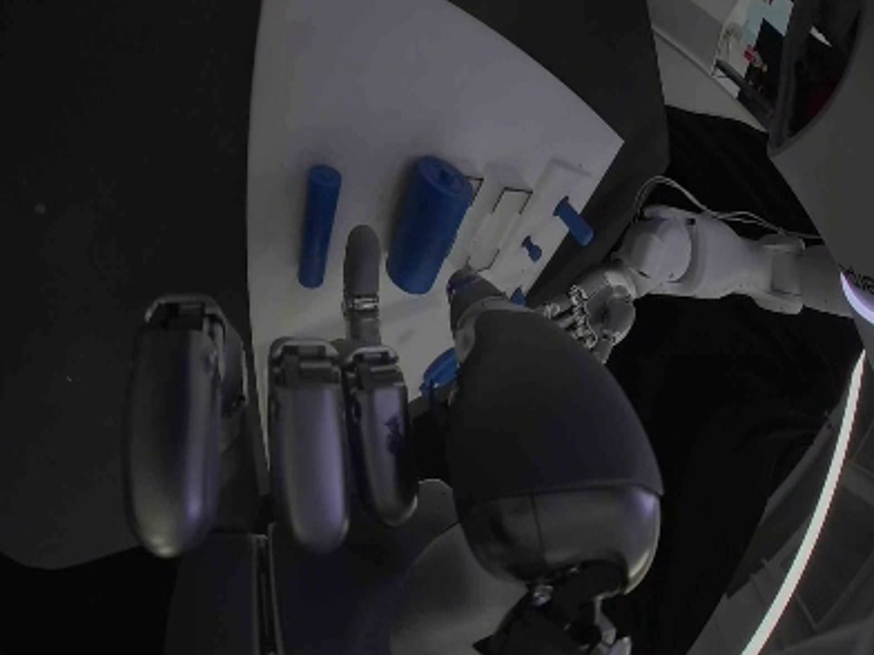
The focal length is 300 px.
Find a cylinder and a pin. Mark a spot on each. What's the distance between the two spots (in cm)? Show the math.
Cylinder: at (429, 219), depth ≈ 13.0 cm
Pin: at (319, 219), depth ≈ 11.0 cm
Difference across the image ≈ 4.3 cm
Depth difference = 13.0 − 11.0 = 2.0 cm
Straight-line distance = √(difference across the image² + depth difference²) = √(4.3² + 2.0²) = 4.7 cm
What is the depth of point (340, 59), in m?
0.087
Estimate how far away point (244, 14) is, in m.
0.064
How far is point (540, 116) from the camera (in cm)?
16.6
